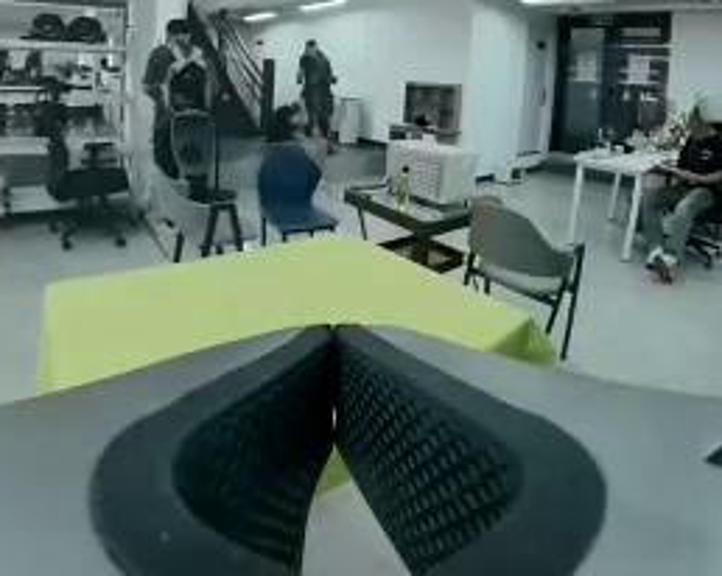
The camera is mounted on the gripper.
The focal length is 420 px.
Tell me if pixel 639,40 is nearer to the camera than 2 metres. Answer in JSON.

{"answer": false}

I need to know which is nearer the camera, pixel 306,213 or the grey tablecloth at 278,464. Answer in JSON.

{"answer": null}

